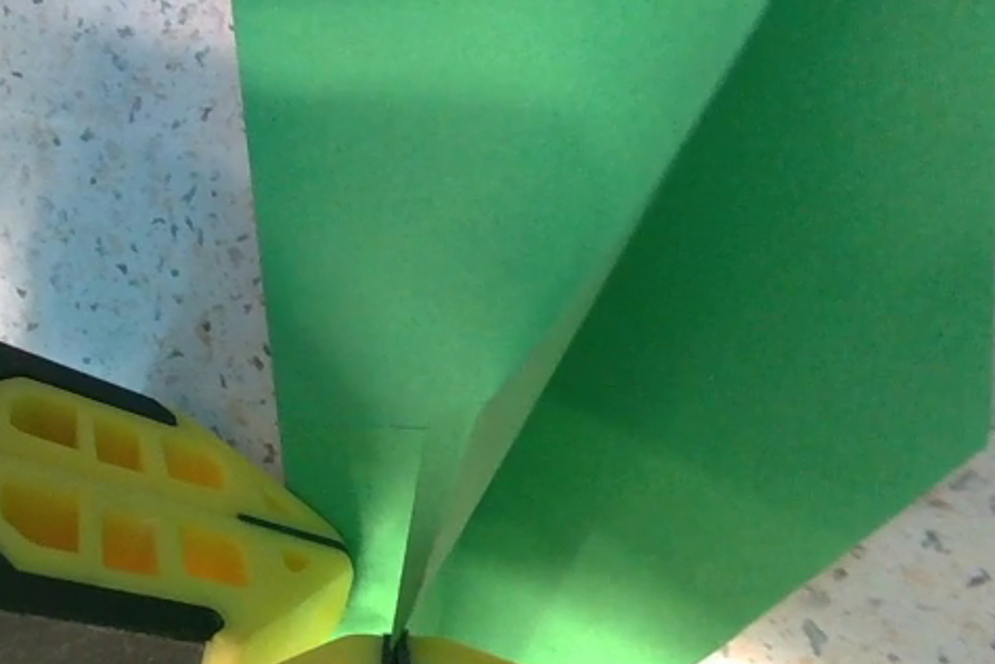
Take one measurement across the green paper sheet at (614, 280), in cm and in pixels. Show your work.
True size ≈ 9.9 cm
Edges: (267, 280), (991, 280)
Apparent size = 991 - 267 = 724 px
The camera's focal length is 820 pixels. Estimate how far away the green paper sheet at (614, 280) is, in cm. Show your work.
Distance from the camera = focal length × true size / apparent size = 820 × 9.9 / 724 = 11.2 cm
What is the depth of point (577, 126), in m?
0.108
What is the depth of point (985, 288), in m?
0.088
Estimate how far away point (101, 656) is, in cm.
9.1
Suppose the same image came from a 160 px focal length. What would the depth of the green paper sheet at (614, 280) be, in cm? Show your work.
Distance from the camera = focal length × true size / apparent size = 160 × 9.9 / 724 = 2.2 cm
